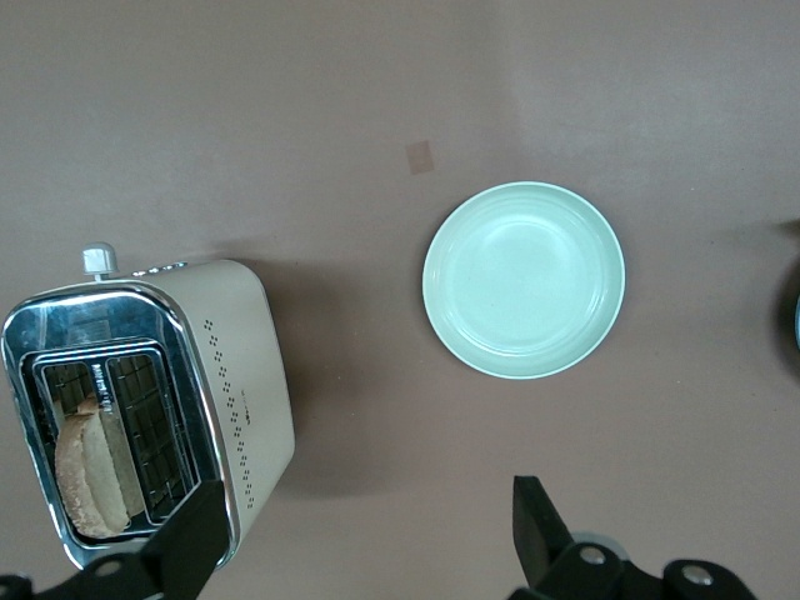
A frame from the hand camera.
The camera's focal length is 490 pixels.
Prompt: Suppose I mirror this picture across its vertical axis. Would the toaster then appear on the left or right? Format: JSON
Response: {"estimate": "right"}

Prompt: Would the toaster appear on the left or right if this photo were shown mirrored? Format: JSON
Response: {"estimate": "right"}

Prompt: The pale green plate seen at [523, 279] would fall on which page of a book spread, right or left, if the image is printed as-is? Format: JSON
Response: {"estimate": "right"}

